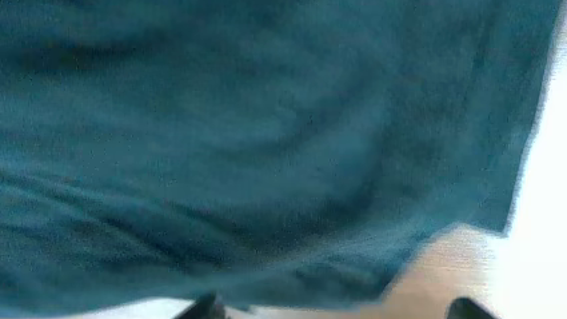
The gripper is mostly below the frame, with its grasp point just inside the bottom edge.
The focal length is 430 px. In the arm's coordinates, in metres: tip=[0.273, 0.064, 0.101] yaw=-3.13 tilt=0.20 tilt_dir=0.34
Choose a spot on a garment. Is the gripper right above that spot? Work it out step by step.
Garment: at (227, 98)
Spot straight below the gripper: (385, 119)
Gap right in the image ≈ -0.073 m
Gap up in the image ≈ 0.005 m
Image right, in the arm's axes = (cos(yaw), sin(yaw)) = (cos(-3.13), sin(-3.13)) = (-1.000, -0.012)
Image up, in the arm's axes = (-sin(yaw), cos(yaw)) = (0.012, -1.000)
Move = gap right * image right + gap up * image up = -0.073 * (-1.000, -0.012) + 0.005 * (0.012, -1.000) = (0.073, -0.004) m
Target = tip + move = (0.273, 0.064) + (0.073, -0.004) = (0.346, 0.060) m
Length of the move = sqrt(0.073^2 + (-0.004)^2) = 0.073 m
Lined up (within 0.02 m)? 0.073 >= 0.02, so no
